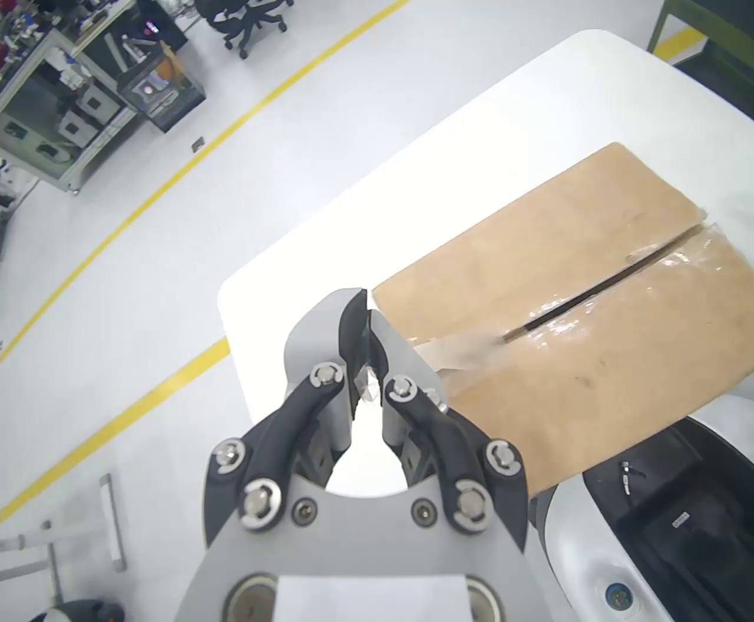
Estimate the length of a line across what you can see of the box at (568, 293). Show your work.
Physical span ≈ 24.3 cm
Opposite edges: (512, 203), (654, 432)
Span in the image = √((654 − 512)² + (432 − 203)²) = 269 px
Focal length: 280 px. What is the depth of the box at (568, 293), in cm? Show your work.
Depth = focal length × physical span ÷ span in the image = 280 × 24.3 ÷ 269 = 25.3 cm
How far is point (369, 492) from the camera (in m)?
0.424
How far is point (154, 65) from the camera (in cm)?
186.4
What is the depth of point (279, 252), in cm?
61.0
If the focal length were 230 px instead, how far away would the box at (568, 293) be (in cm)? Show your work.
Depth = focal length × physical span ÷ span in the image = 230 × 24.3 ÷ 269 = 20.8 cm
